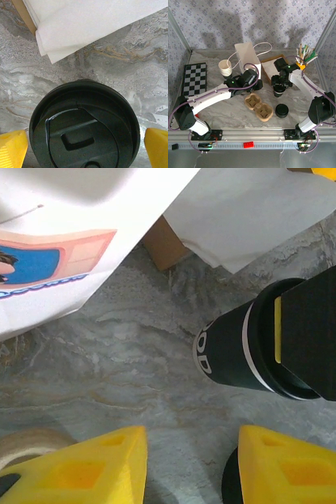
Input: Check the wrist cam and decide if the hand goes up or down to aim at the paper bag near 22,219. Use a full sentence.
Output: In the camera picture, the jaws need to travel toward the paper bag near 22,219 by going up.
Input: can u tell if the paper bag near 22,219 is left or right of gripper
Use a full sentence.
Output: To center on the paper bag near 22,219, the arm must translate left.
Input: How far in front of the tool tip does the paper bag near 22,219 sit along the gripper's pointing direction, ignoring sideways offset? Use a full sentence.
Output: The axial distance from the jaws to the paper bag near 22,219 is 0.7in.
